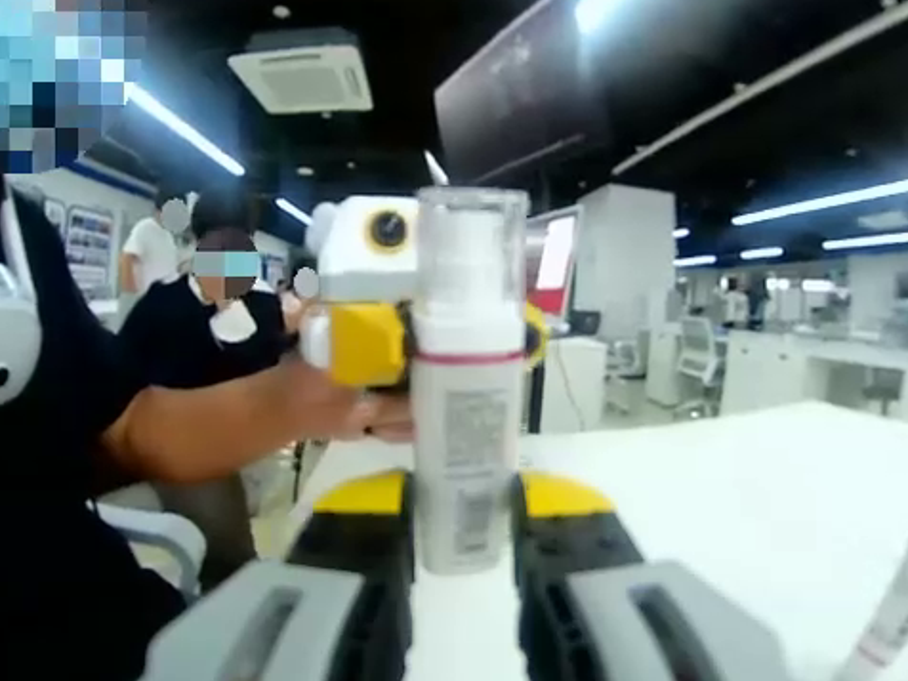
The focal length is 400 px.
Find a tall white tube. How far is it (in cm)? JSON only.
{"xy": [468, 311], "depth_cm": 9.9}
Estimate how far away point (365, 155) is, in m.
4.32
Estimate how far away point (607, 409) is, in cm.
345.6
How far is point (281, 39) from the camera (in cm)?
203.6
